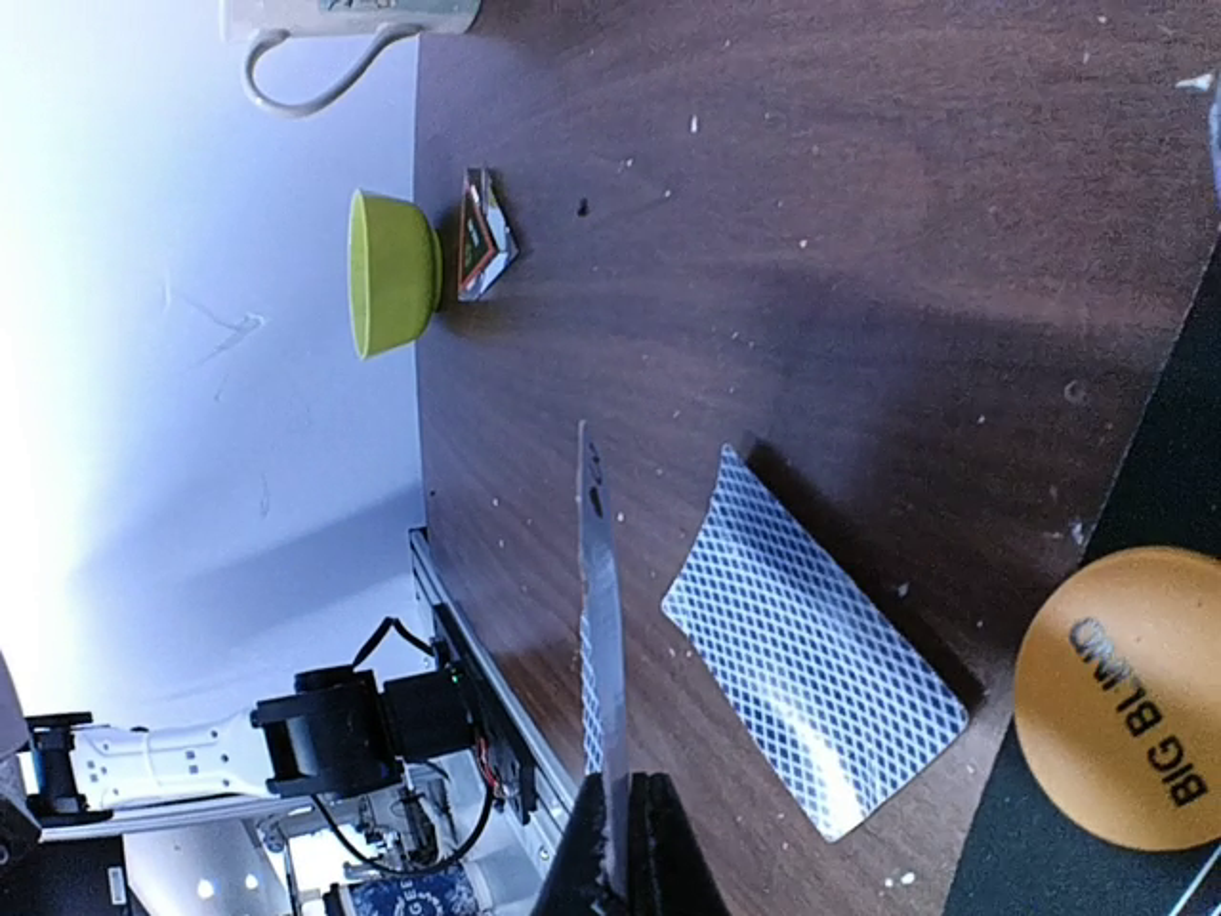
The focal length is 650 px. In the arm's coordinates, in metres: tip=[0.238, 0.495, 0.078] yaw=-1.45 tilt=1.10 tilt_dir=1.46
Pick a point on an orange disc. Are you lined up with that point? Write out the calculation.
Orange disc: pixel (1117, 716)
Going straight down, the gripper lands at: (883, 692)
Error right in the picture ≈ 0.050 m
Error up in the picture ≈ 0.018 m, ignoring height (the point only appears below the landing spot because of the viewpoint)
Picture right, in the arm's axes = (cos(yaw), sin(yaw)) = (cos(-1.45), sin(-1.45)) = (0.121, -0.993)
Picture up, in the arm's axes = (-sin(yaw), cos(yaw)) = (0.993, 0.121)
Move = error right × picture right + error up × picture up = 0.050 × (0.121, -0.993) + 0.018 × (0.993, 0.121) = (0.024, -0.047) m
Target = tip + move = (0.238, 0.495) + (0.024, -0.047) = (0.262, 0.448) m
Length of the move = √(0.024² + (-0.047)²) = 0.053 m
Lined up (within 0.02 m)? 0.053 ≥ 0.02, so no
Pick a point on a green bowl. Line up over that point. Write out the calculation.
Green bowl: pixel (392, 239)
Going straight down, the gripper lands at: (883, 692)
Error right in the picture ≈ -0.320 m
Error up in the picture ≈ 0.128 m
Picture right, in the arm's axes = (cos(yaw), sin(yaw)) = (cos(-1.45), sin(-1.45)) = (0.121, -0.993)
Picture up, in the arm's axes = (-sin(yaw), cos(yaw)) = (0.993, 0.121)
Move = error right × picture right + error up × picture up = -0.320 × (0.121, -0.993) + 0.128 × (0.993, 0.121) = (0.088, 0.333) m
Target = tip + move = (0.238, 0.495) + (0.088, 0.333) = (0.326, 0.828) m
Length of the move = √(0.088² + 0.333²) = 0.344 m
Already lined up (within 0.02 m)? 0.344 ≥ 0.02, so no
